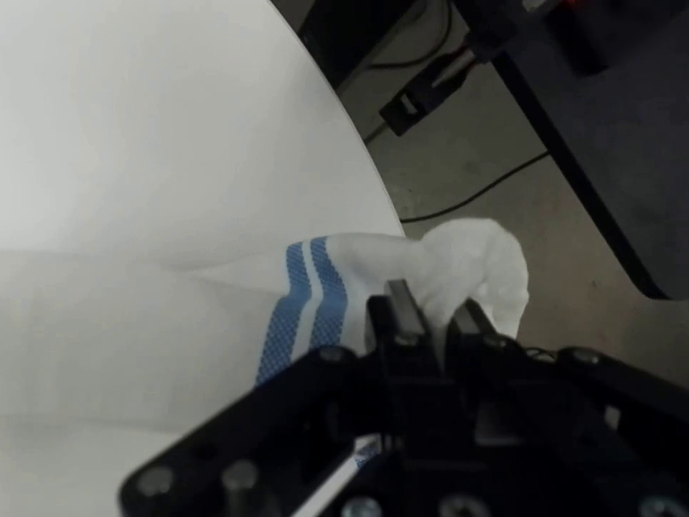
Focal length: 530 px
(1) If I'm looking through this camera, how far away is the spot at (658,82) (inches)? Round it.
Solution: 13in.
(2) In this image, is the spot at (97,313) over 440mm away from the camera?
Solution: No.
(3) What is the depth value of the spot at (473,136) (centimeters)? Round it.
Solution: 125cm.
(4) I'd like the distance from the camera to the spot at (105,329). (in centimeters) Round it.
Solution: 24cm.
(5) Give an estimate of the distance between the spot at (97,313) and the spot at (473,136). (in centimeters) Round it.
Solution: 113cm.
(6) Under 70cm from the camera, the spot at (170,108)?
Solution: Yes.
